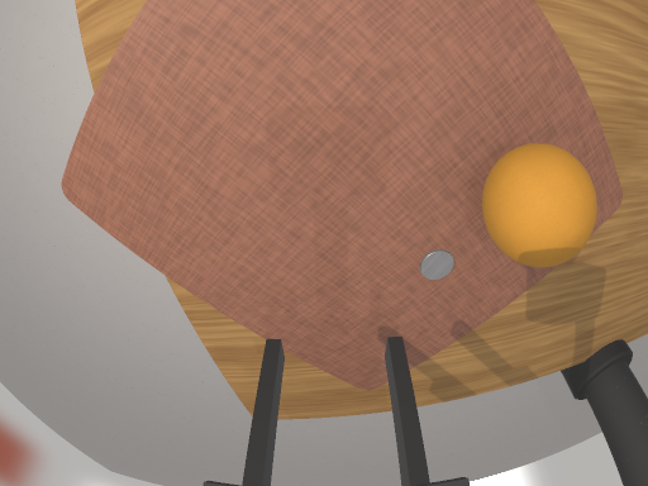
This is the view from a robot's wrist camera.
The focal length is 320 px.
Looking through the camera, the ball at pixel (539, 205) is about ten centimetres away.
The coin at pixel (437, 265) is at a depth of seventeen centimetres.
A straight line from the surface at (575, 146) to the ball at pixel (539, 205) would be eight centimetres long.
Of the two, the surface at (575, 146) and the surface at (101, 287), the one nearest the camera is the surface at (575, 146).
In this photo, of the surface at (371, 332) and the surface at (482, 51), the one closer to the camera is the surface at (482, 51).
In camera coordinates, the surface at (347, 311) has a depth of nineteen centimetres.
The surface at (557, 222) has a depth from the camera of ten centimetres.
